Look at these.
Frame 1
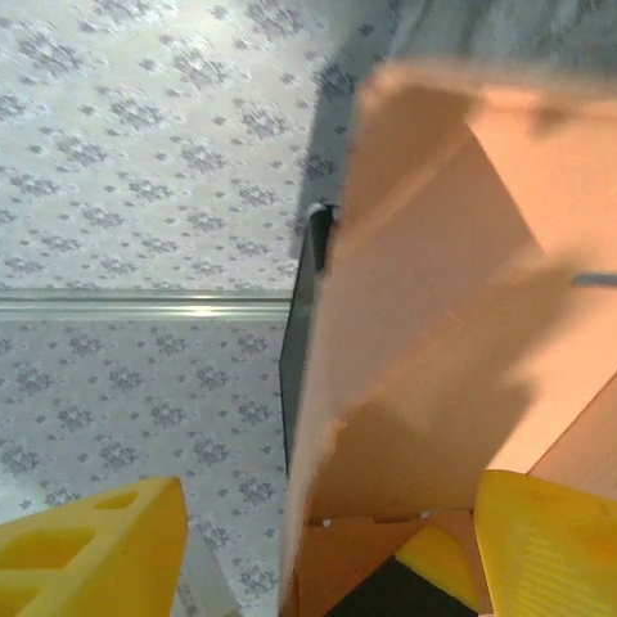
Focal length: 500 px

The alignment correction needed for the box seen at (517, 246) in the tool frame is 3 cm right and 5 cm up.
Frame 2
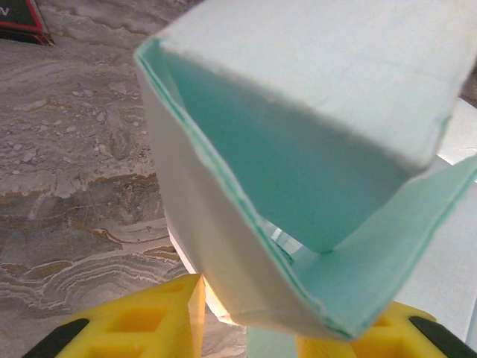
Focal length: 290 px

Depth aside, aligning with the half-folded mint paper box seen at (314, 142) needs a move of 1 cm right and 5 cm up.
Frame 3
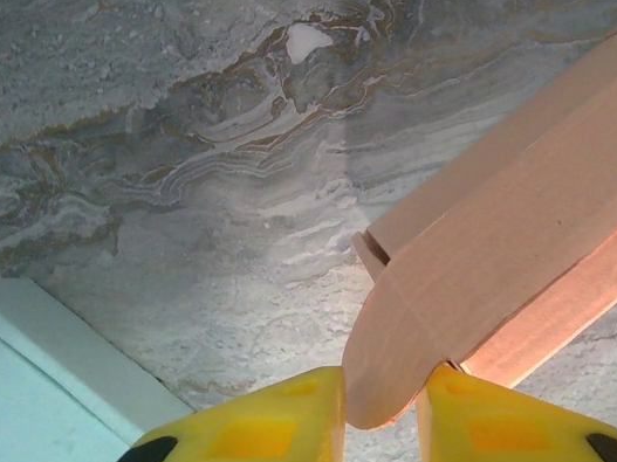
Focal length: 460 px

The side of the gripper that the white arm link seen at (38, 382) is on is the left.
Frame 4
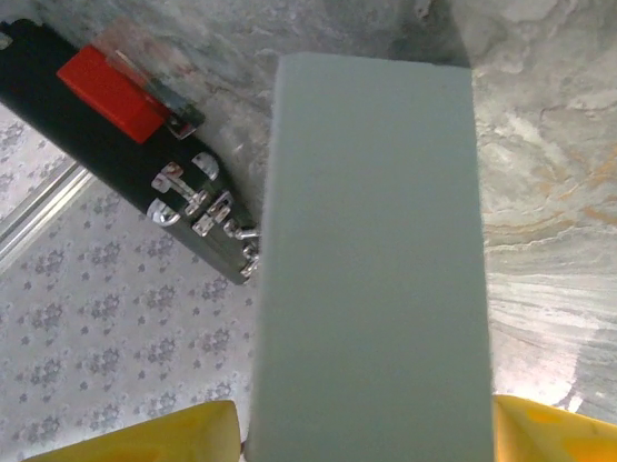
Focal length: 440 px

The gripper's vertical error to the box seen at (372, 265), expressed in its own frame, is 4 cm up.
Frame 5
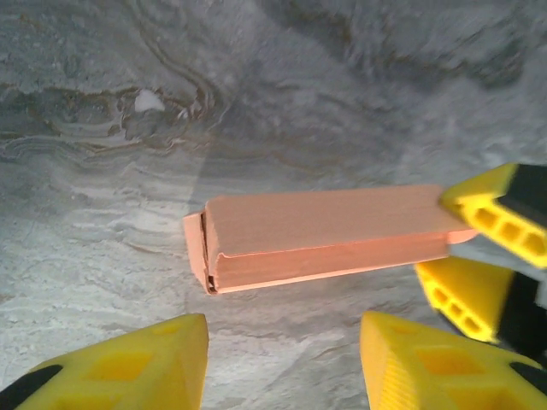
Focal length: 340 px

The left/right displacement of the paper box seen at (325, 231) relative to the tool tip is 2 cm right.
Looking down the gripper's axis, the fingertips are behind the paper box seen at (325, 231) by 7 cm.
